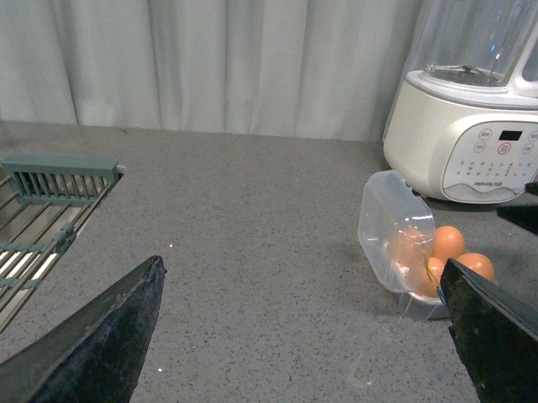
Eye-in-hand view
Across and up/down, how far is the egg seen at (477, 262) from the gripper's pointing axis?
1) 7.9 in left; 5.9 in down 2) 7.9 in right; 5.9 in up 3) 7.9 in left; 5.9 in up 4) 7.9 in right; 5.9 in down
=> 4
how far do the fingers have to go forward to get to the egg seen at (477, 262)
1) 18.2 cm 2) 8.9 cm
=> 1
